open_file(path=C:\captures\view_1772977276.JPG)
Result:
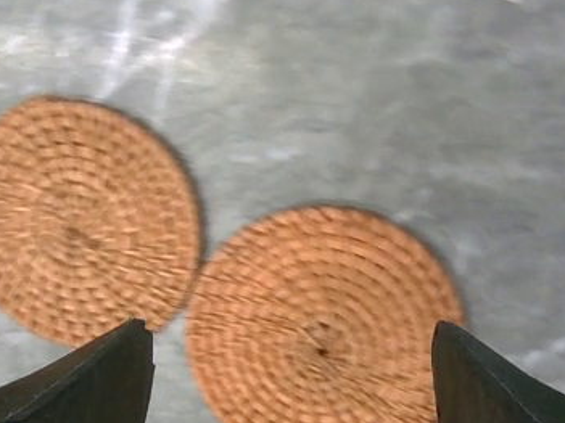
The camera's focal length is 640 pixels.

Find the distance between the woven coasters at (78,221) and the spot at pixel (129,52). Approximately 6.6 cm.
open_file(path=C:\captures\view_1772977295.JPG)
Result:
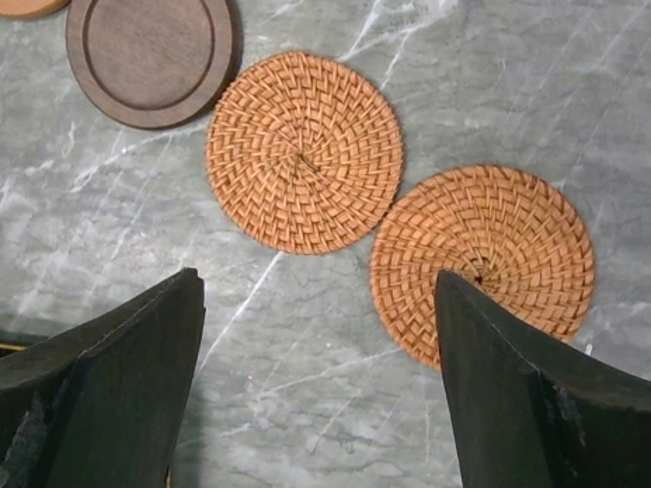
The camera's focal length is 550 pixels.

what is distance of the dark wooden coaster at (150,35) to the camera Somewhere near 26.9 cm.
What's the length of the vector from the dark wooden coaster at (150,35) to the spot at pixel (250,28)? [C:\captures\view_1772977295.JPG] Straight line: 5.0 cm.
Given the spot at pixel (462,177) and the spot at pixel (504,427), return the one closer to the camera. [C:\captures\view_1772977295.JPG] The closer one is the spot at pixel (504,427).
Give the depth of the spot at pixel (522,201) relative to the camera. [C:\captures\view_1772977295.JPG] 25.7 cm, roughly.
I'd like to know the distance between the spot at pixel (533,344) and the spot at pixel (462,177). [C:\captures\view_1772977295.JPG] It's about 17.7 cm.
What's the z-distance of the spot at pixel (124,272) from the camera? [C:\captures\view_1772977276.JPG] Its depth is about 24.4 cm.
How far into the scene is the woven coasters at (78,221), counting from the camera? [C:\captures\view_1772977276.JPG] The camera is 24.4 cm from the woven coasters at (78,221).
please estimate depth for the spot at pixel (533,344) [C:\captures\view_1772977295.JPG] Depth: 9.2 cm.
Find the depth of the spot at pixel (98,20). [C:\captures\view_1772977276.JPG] The depth is 23.5 cm.
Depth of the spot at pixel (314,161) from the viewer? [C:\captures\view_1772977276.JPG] The spot at pixel (314,161) sits about 23.0 cm away.
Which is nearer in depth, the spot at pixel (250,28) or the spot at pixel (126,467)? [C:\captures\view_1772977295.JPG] The spot at pixel (126,467) is closer.
